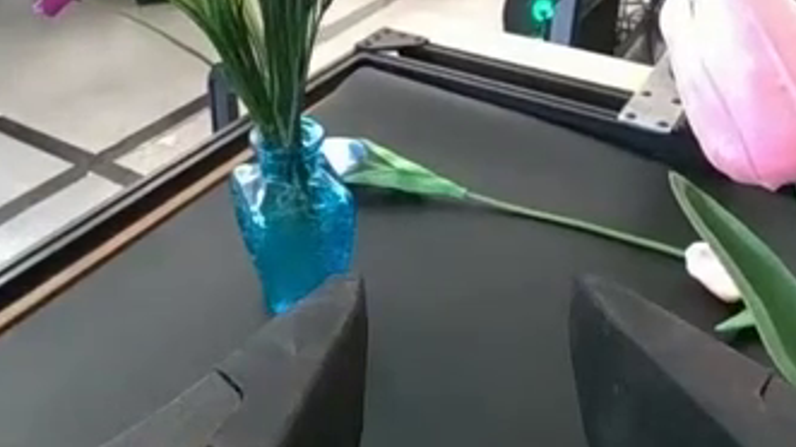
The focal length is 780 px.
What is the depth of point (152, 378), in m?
0.482
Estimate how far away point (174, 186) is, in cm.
64.5
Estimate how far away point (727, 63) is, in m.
0.148
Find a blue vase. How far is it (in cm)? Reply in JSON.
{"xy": [292, 198], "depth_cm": 47.7}
